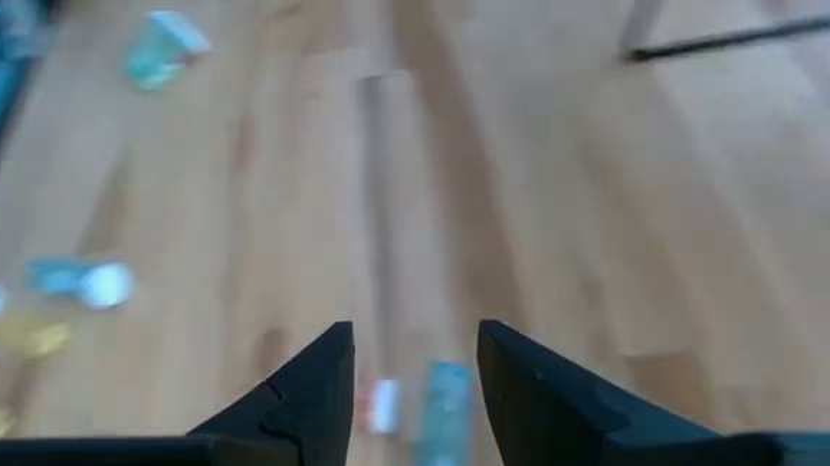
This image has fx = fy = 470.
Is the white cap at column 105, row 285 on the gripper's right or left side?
Left.
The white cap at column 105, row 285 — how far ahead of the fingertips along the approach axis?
178 millimetres.
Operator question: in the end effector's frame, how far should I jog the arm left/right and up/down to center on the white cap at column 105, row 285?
188 millimetres to the left and 65 millimetres down.
